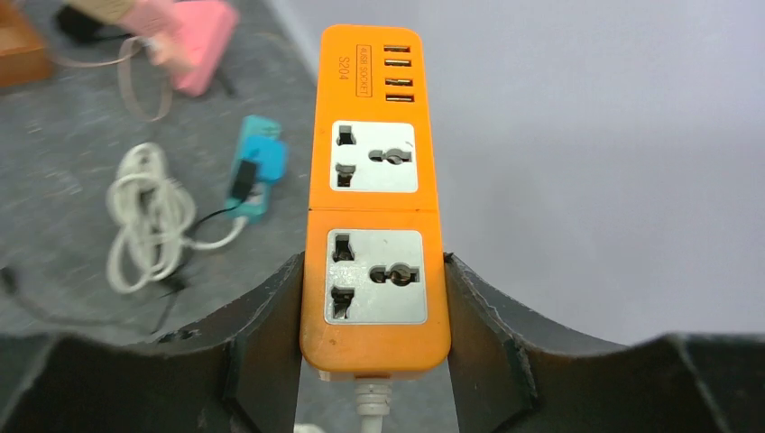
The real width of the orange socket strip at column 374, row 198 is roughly 4.7 cm.
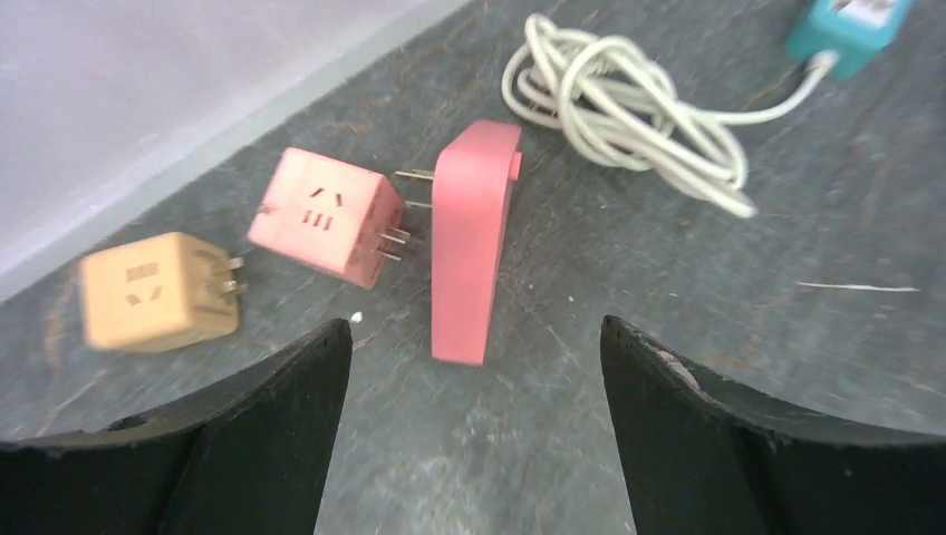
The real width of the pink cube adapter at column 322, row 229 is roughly 7.1 cm.
